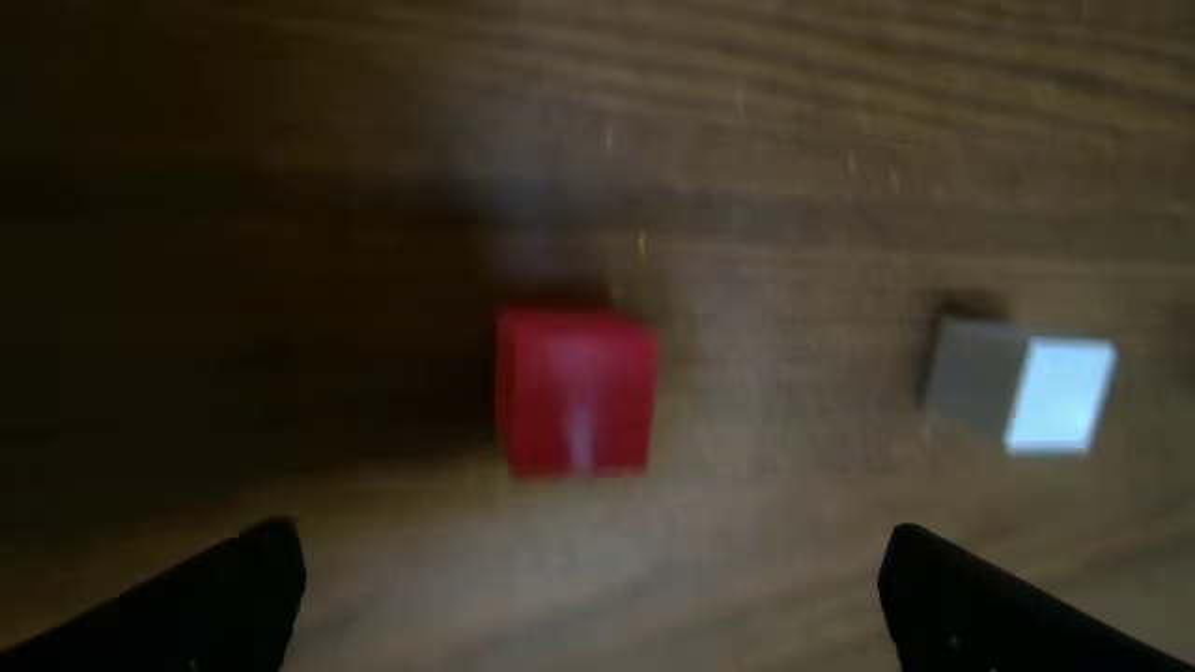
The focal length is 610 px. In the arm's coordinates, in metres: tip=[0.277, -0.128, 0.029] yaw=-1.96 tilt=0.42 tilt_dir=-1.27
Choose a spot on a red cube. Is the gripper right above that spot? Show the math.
Red cube: at (574, 391)
Where the gripper would land: (535, 457)
Offset right in the image ~ 0.002 m
Offset up in the image ~ 0.024 m
Image right, in the arm's axes = (cos(yaw), sin(yaw)) = (cos(-1.96), sin(-1.96)) = (-0.379, -0.925)
Image up, in the arm's axes = (-sin(yaw), cos(yaw)) = (0.925, -0.379)
Move = offset right * image right + offset up * image up = 0.002 * (-0.379, -0.925) + 0.024 * (0.925, -0.379) = (0.021, -0.011) m
New position = tip + move = (0.277, -0.128) + (0.021, -0.011) = (0.298, -0.139) m
Length of the move = sqrt(0.021**2 + (-0.011)**2) = 0.024 m
Lined up (within 0.02 m)? 0.024 >= 0.02, so no
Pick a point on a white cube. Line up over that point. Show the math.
White cube: at (1024, 381)
Where the gripper would land: (535, 457)
Offset right in the image ~ 0.107 m
Offset up in the image ~ 0.017 m
Image right, in the arm's axes = (cos(yaw), sin(yaw)) = (cos(-1.96), sin(-1.96)) = (-0.379, -0.925)
Image up, in the arm's axes = (-sin(yaw), cos(yaw)) = (0.925, -0.379)
Move = offset right * image right + offset up * image up = 0.107 * (-0.379, -0.925) + 0.017 * (0.925, -0.379) = (-0.025, -0.105) m
New position = tip + move = (0.277, -0.128) + (-0.025, -0.105) = (0.252, -0.233) m
Length of the move = sqrt((-0.025)**2 + (-0.105)**2) = 0.108 m
Lined up to begin with (within 0.02 m)? 0.108 >= 0.02, so no
